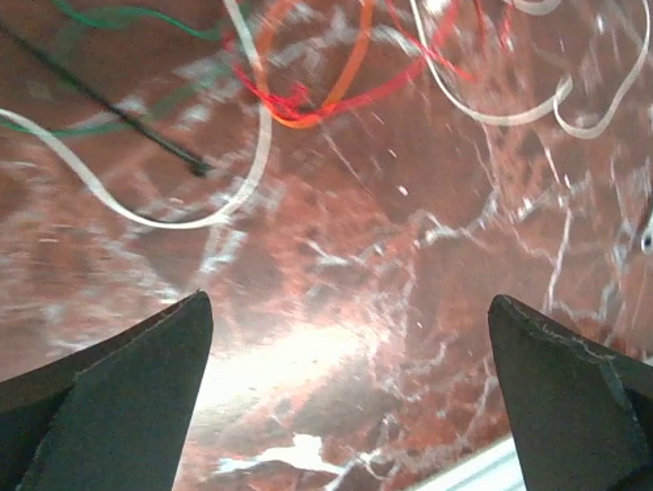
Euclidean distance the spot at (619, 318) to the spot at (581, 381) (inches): 16.8
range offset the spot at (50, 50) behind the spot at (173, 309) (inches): 3.6
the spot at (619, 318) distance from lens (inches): 17.7
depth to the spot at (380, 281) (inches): 12.5
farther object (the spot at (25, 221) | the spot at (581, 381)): spot at (25, 221)
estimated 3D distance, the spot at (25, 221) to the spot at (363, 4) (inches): 8.2
